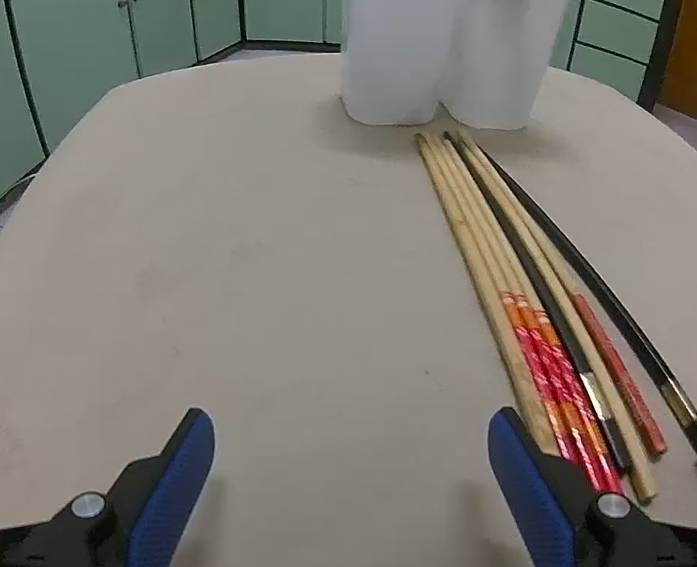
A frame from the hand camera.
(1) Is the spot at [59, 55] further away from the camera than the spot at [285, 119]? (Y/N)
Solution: Y
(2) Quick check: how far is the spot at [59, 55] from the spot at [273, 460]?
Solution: approximately 1.508 meters
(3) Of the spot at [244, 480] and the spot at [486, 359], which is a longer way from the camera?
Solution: the spot at [486, 359]
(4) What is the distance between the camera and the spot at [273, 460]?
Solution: approximately 0.128 meters
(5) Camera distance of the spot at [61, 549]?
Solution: approximately 0.055 meters
